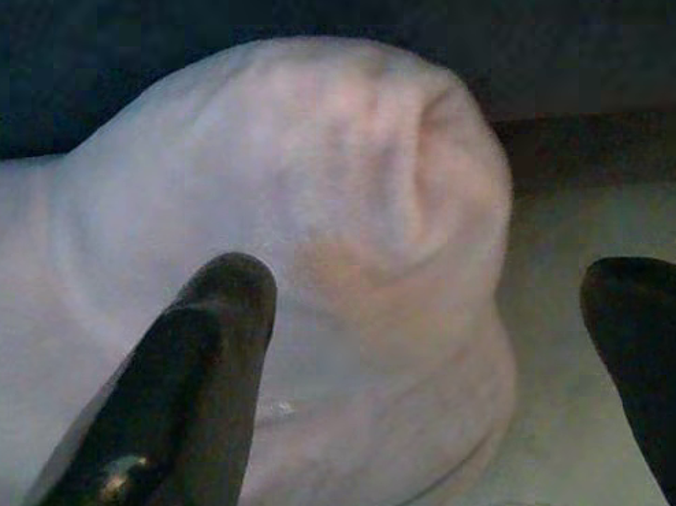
Q: What's the z-distance of point (x=114, y=393) from the camera, in centimeters?
A: 6.2
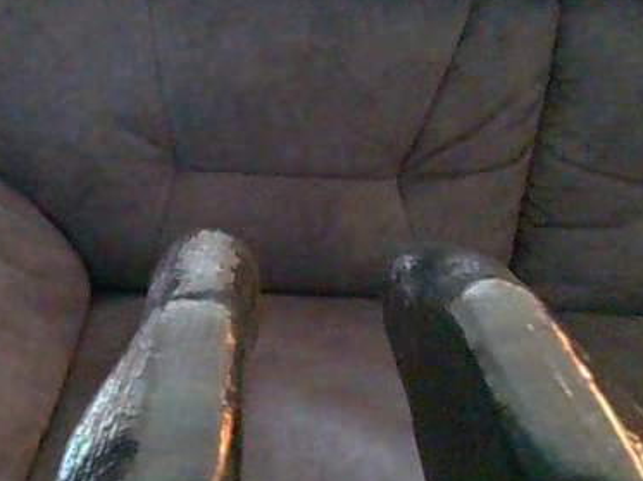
Q: What's the z-distance of point (x=81, y=71) from the camera, in centimeters?
A: 59.8
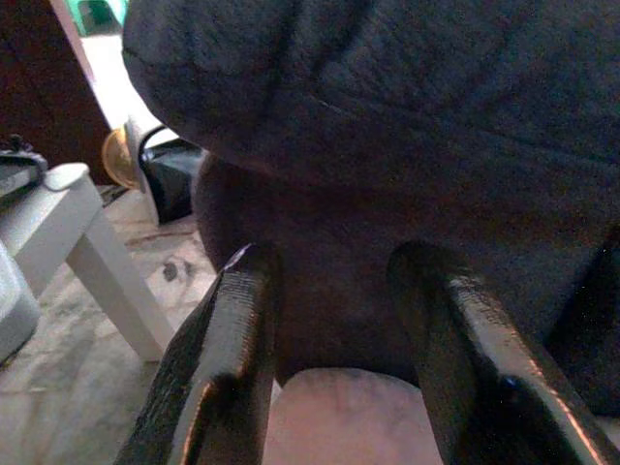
Q: What's the z-distance of point (x=123, y=411) from the camera, in centimeters?
A: 59.1
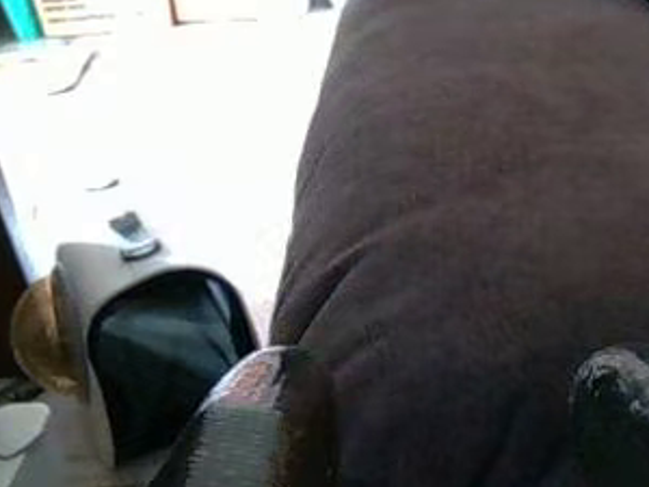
Q: What's the z-distance of point (x=48, y=397) from the camera, in centimeters?
A: 110.1
